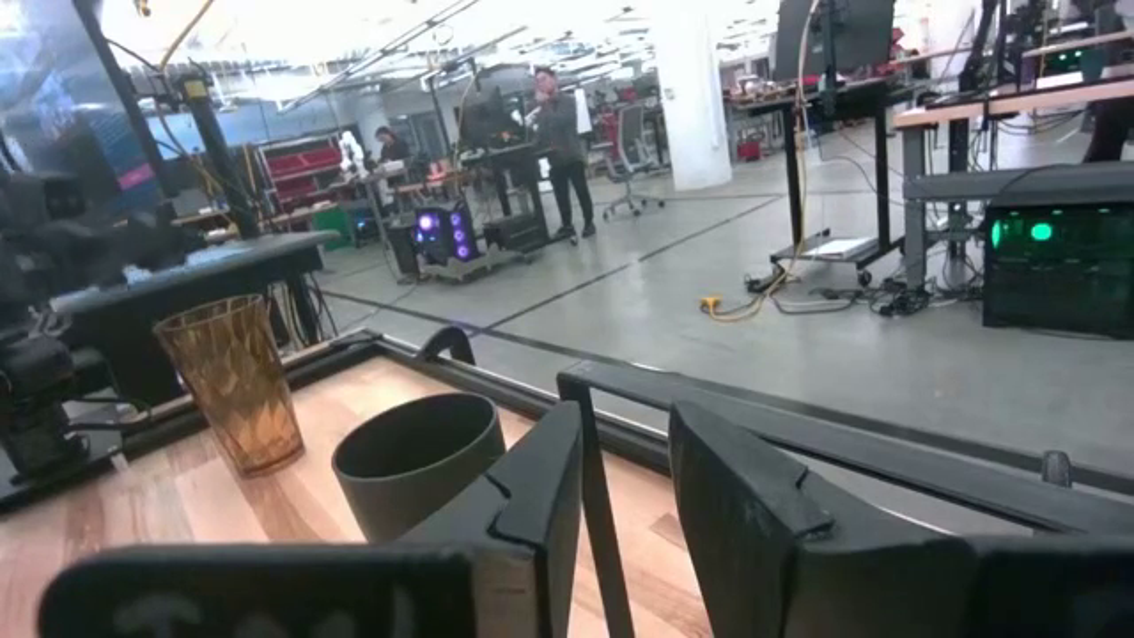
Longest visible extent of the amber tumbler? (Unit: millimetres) 171 millimetres
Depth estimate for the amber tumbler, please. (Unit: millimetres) 491 millimetres
